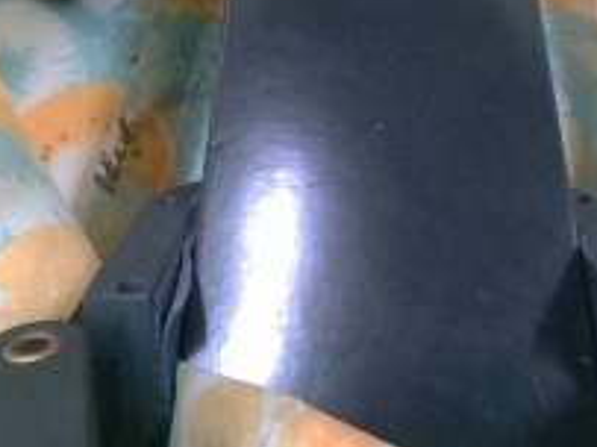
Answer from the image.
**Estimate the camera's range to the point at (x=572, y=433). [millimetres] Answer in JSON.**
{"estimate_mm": 75}

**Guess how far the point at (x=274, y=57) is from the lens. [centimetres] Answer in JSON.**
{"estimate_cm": 9.7}

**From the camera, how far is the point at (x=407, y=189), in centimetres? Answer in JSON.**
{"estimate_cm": 8.8}

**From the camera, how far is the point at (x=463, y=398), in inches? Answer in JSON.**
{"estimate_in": 3.0}

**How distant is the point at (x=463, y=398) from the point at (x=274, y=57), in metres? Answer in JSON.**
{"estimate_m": 0.055}

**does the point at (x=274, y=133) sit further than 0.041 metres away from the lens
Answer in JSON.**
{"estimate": true}

